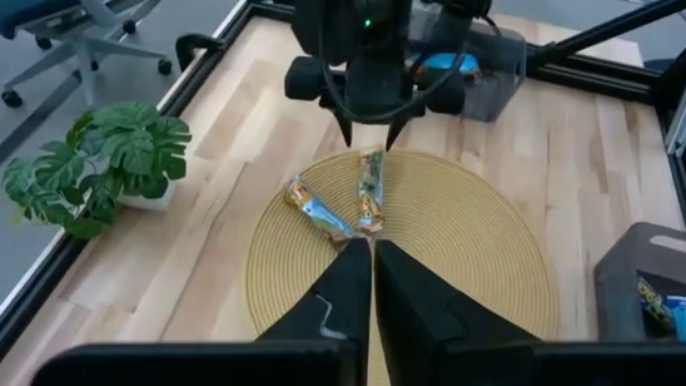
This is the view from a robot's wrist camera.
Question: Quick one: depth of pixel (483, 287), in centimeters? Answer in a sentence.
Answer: The camera is separated from pixel (483, 287) by 47.6 cm.

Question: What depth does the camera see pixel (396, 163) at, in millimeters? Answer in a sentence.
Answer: The depth of pixel (396, 163) is 570 mm.

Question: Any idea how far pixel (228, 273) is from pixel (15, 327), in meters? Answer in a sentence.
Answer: Measured point to point, pixel (228, 273) and pixel (15, 327) are 0.214 m apart.

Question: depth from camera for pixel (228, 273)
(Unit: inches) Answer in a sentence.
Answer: The camera is separated from pixel (228, 273) by 18.3 in.

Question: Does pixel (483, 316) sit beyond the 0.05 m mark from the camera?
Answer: yes

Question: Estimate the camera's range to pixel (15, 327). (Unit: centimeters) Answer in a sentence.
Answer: The distance between the lens and pixel (15, 327) is 40.3 cm.

